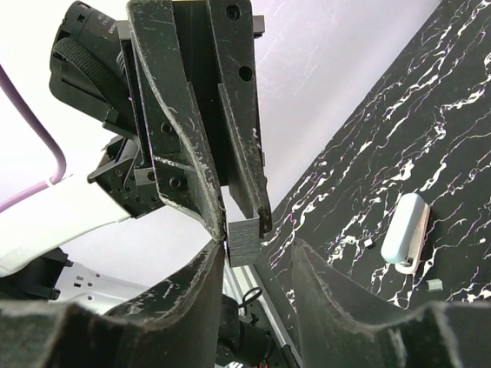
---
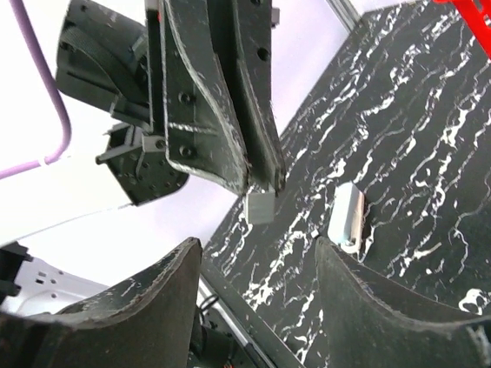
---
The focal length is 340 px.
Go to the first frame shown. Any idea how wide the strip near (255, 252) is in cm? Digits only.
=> 1.3
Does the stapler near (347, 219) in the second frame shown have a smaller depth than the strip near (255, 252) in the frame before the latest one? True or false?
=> false
